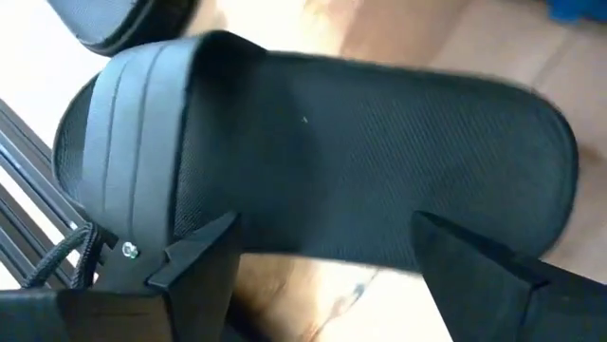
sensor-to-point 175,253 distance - 71 mm
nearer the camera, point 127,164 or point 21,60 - point 127,164
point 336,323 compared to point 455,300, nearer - point 455,300
